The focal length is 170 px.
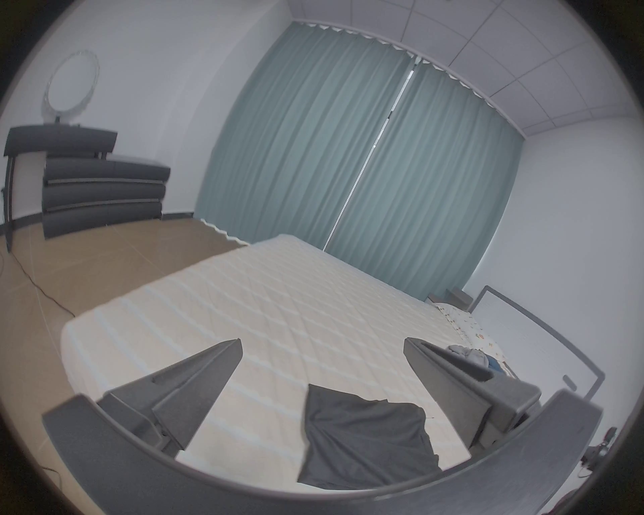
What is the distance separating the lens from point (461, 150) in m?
1.335

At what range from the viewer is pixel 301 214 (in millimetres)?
1719

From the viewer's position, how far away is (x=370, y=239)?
1707 mm

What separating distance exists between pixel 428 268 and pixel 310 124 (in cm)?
192.5

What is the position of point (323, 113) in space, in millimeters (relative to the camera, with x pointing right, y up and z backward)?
(19, 1431, -1426)

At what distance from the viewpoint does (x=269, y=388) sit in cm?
29.0

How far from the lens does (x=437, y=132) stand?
1.332 meters

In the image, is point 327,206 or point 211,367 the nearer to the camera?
point 211,367

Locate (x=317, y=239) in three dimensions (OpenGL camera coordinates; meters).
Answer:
(-0.039, 0.181, -1.762)

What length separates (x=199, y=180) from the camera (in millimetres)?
1673

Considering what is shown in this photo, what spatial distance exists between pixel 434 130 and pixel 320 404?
7.309 ft

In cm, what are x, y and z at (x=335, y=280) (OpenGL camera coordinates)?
(7.9, -13.0, -98.3)

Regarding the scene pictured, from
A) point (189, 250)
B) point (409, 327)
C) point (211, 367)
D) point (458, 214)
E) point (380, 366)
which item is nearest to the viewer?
point (211, 367)

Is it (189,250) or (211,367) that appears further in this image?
(189,250)

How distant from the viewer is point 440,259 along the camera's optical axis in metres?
1.673

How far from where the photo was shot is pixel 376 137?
143.7 centimetres

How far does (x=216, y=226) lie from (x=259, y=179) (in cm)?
76.9

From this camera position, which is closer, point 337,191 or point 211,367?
point 211,367

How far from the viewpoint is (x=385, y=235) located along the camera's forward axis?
66.20 inches

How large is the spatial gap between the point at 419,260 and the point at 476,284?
770 mm

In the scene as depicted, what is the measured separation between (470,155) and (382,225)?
1284mm

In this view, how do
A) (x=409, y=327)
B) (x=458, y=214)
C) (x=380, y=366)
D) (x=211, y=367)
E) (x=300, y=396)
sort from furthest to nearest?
1. (x=458, y=214)
2. (x=409, y=327)
3. (x=380, y=366)
4. (x=300, y=396)
5. (x=211, y=367)

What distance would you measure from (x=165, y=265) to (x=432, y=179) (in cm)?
239.9
